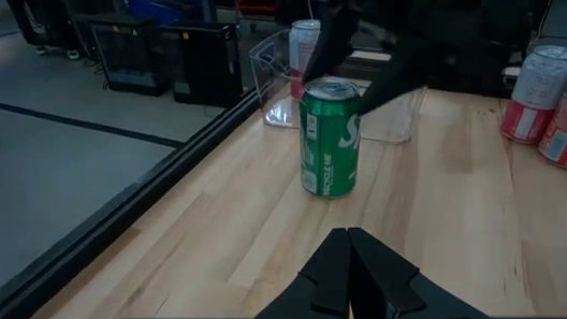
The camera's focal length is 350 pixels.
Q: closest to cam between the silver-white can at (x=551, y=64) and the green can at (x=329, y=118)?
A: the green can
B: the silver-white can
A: A
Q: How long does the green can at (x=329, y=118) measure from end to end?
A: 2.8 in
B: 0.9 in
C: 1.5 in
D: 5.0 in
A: D
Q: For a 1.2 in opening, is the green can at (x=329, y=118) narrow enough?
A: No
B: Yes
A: A
